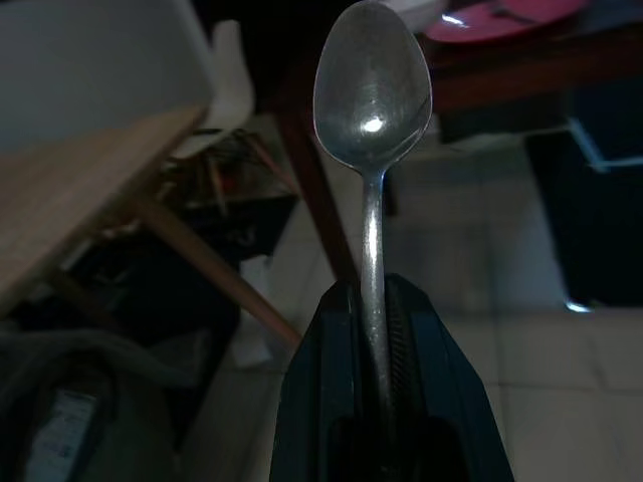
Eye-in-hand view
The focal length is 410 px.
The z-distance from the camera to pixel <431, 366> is 7.1 cm.
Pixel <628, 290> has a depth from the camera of 89.9 cm.
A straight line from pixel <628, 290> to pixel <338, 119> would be 103.1 cm long.
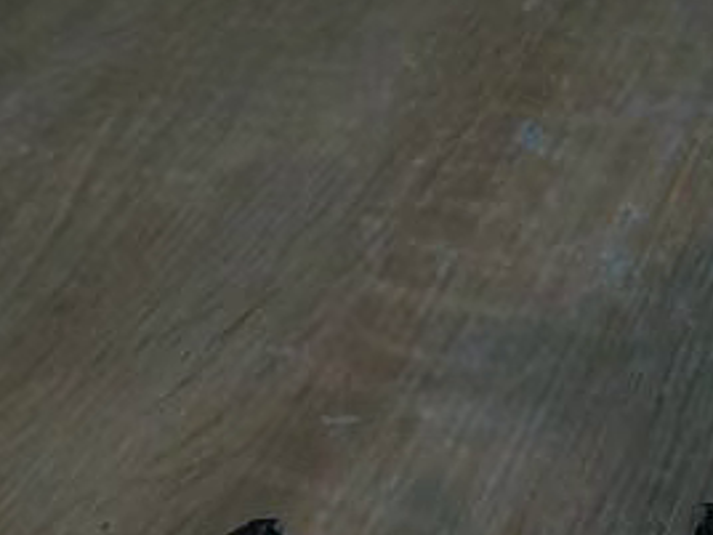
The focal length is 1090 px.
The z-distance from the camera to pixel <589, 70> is 26.9 cm.
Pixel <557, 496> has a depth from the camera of 16.9 cm.
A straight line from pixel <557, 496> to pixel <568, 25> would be 15.4 cm long.
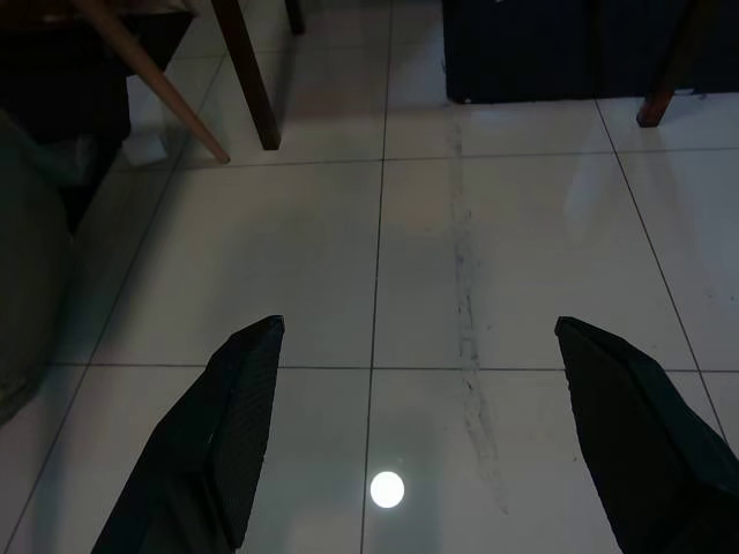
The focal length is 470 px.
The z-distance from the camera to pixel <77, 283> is 100.9 cm.
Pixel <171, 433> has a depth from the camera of 7.1 cm.
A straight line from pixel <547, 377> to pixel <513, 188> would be 43.4 cm long.
